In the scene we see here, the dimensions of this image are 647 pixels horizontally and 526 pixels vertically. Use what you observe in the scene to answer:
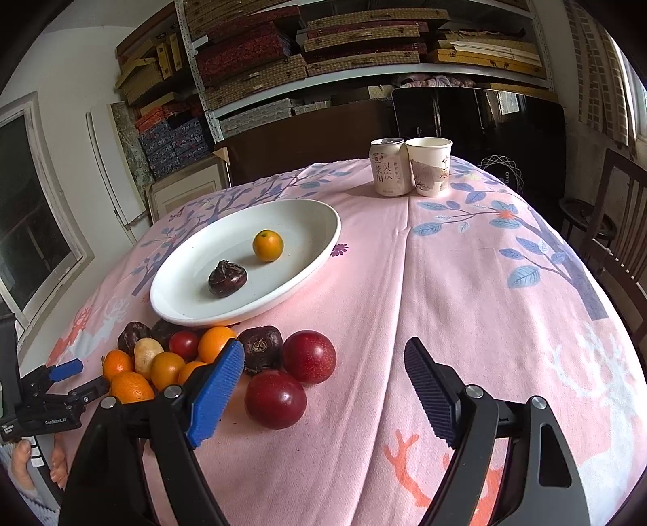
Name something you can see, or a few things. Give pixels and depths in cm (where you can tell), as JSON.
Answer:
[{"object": "paper cup", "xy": [428, 166], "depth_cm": 31.2}, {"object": "drink can", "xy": [388, 168], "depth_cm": 34.7}, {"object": "white plate", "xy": [291, 218], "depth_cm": 36.4}, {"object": "wooden chair", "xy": [622, 227]}, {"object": "dark brown fruit", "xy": [226, 280], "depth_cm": 24.8}]

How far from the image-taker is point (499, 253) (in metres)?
0.210

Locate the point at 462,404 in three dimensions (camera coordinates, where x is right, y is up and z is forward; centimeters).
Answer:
(4.5, -4.2, 6.4)

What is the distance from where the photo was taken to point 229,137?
1.108m

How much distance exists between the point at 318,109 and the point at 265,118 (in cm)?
29.0

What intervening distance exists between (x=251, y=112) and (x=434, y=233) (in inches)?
47.81

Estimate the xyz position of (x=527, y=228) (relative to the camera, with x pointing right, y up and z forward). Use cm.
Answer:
(24.1, 5.7, 22.2)

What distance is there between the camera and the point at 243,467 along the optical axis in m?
0.124

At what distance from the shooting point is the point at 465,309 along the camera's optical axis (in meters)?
0.181

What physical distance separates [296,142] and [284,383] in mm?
1180

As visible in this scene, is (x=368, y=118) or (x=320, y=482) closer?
(x=320, y=482)

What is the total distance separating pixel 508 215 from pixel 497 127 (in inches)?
91.99

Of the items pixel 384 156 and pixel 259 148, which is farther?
pixel 259 148

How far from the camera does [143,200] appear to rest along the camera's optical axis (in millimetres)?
1263

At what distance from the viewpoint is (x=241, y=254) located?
1.091ft

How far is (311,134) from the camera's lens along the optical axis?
1.043 m

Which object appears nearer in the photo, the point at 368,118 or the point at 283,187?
the point at 283,187

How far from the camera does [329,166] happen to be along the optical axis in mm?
578
